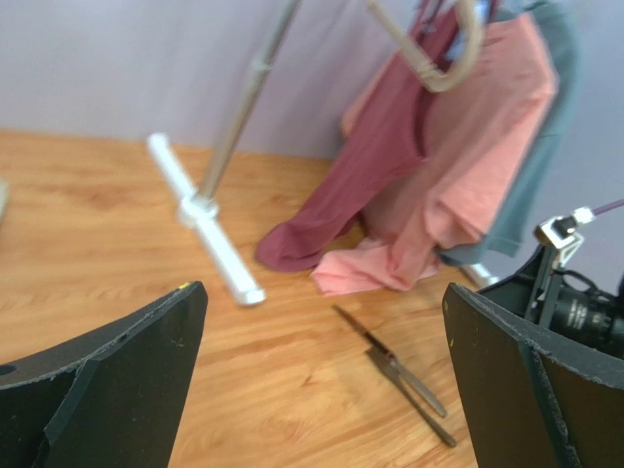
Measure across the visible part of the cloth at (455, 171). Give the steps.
Real size ≈ 42.4 cm
Edges: (373, 288), (545, 44)
Size in the image = √((545 − 373)² + (288 − 44)²) = 299 px
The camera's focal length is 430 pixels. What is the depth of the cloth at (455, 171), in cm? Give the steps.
Distance from the camera = focal length × real size ÷ size in the image = 430 × 42.4 ÷ 299 = 61.0 cm
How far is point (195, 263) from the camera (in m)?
0.59
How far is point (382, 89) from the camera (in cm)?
59.9
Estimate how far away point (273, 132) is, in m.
0.87
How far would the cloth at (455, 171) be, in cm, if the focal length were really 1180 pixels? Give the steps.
Distance from the camera = focal length × real size ÷ size in the image = 1180 × 42.4 ÷ 299 = 167.3 cm
